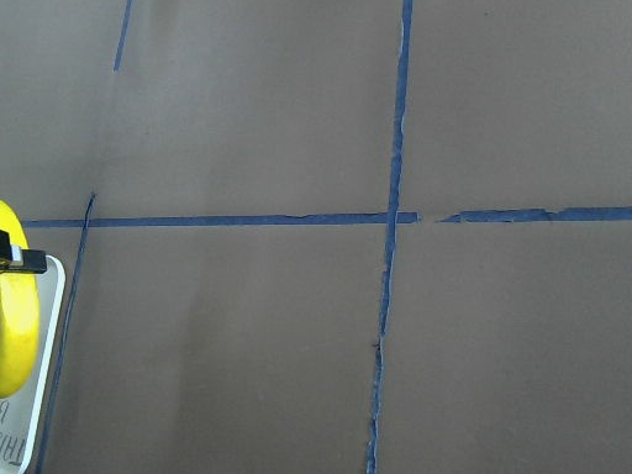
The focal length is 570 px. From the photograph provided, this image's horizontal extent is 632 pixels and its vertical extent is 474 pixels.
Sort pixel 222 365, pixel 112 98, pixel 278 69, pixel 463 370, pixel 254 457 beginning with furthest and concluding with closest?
pixel 112 98 → pixel 278 69 → pixel 222 365 → pixel 254 457 → pixel 463 370

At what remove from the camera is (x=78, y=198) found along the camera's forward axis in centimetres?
71.7

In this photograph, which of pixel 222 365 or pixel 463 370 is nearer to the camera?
pixel 463 370

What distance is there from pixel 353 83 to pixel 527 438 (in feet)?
1.145

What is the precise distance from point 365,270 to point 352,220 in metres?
0.050

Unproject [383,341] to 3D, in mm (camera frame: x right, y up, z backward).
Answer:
(57, -89, -487)

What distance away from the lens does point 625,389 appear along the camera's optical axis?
15.73 inches

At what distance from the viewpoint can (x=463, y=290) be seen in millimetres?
466

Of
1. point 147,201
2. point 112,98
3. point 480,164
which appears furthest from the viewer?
point 112,98

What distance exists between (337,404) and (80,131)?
0.502 meters

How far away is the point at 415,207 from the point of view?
19.75 inches

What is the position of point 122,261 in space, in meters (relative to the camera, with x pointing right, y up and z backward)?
(-0.224, -0.028, -0.655)

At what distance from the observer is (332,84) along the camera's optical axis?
1.877ft

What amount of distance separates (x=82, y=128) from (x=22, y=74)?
0.625ft

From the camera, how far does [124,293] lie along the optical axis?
0.643 meters

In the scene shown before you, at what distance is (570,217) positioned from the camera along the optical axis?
44.1 cm

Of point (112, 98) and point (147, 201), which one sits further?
point (112, 98)

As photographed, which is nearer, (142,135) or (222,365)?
(222,365)

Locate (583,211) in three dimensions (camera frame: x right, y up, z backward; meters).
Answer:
(0.202, 0.019, -0.438)

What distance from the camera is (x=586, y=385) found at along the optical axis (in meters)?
0.411

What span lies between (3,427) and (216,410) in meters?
0.321

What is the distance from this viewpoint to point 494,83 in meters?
0.494

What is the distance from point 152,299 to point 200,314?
0.233 ft
